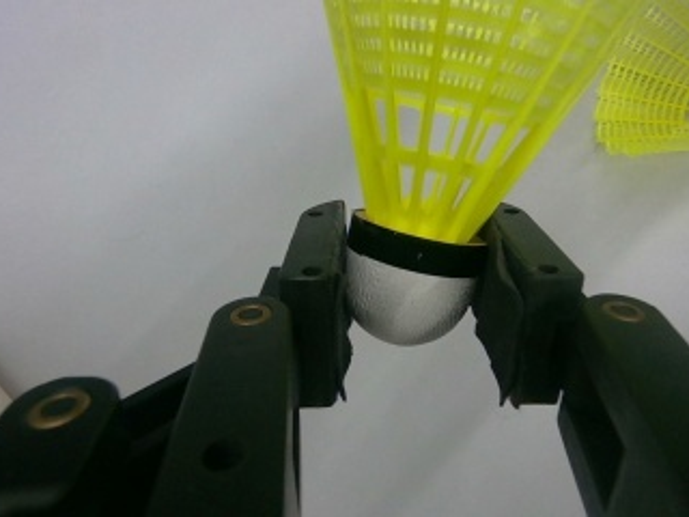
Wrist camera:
Prompt: distance from camera to the yellow skirt at (459, 106)? [cm]
Response: 8 centimeters.

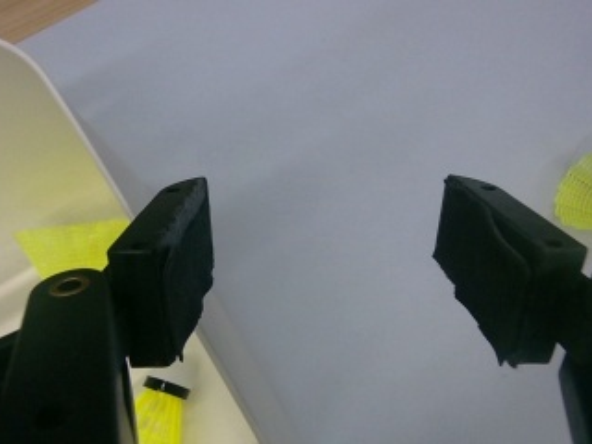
Prompt: distance from camera to pixel (400, 176)? [cm]
Response: 29 centimeters.

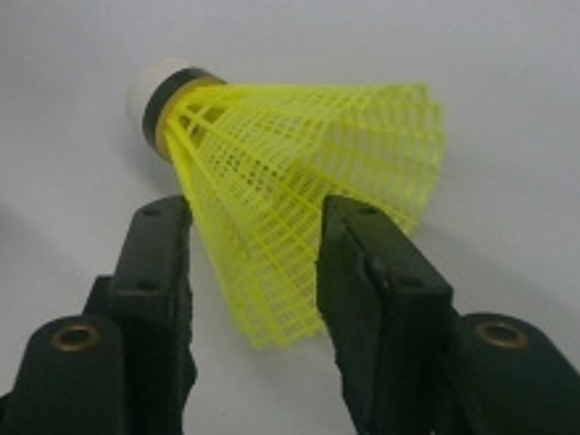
Prompt: distance from camera to pixel (127, 138)? [cm]
Response: 17 centimeters.

